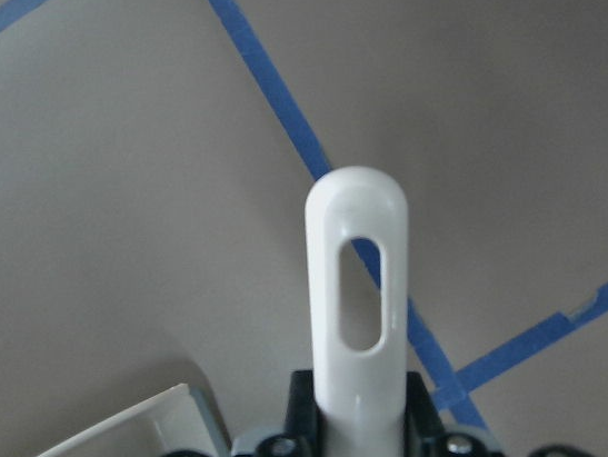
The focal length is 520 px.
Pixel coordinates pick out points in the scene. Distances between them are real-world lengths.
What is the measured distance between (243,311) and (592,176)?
6.12 inches

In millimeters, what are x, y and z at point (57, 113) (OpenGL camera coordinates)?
(-109, 51, -229)

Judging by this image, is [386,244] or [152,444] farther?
[152,444]

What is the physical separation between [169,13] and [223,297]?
125 mm

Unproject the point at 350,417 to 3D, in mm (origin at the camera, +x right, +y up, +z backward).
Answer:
(12, -49, -135)

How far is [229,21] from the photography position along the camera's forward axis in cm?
22.2

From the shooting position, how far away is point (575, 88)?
20.8 cm

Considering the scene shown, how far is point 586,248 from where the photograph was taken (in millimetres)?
208

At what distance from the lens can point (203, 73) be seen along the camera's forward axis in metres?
0.22

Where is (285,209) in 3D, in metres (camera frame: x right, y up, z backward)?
(-0.008, 0.008, -0.220)

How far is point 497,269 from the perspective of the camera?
212 mm

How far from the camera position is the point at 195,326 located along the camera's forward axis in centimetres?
22.4

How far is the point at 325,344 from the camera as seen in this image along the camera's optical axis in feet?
0.44

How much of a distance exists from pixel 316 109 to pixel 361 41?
0.03 metres

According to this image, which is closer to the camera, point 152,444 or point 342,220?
point 342,220

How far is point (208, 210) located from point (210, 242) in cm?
1.4

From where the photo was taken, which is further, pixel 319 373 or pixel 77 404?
pixel 77 404

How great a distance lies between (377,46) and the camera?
8.49 inches

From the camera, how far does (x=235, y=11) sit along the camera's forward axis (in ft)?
0.73

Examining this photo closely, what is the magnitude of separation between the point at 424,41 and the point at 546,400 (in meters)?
0.16

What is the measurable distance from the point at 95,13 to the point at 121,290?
0.12 m
